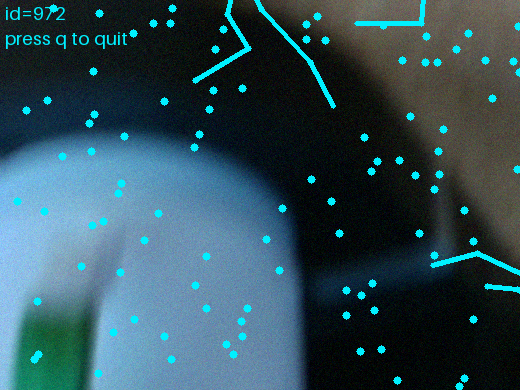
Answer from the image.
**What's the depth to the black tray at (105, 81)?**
Around 7.0 in

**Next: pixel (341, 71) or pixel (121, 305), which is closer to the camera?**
Pixel (121, 305)

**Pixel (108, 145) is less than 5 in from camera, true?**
No

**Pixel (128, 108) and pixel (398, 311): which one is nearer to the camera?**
Pixel (128, 108)

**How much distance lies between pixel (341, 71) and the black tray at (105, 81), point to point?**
Around 1.9 in

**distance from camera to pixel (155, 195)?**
Around 7.1 in

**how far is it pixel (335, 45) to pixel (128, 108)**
Around 1.9 in

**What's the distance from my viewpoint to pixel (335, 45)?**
Around 8.0 in

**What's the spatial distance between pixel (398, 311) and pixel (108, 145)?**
Around 3.3 in

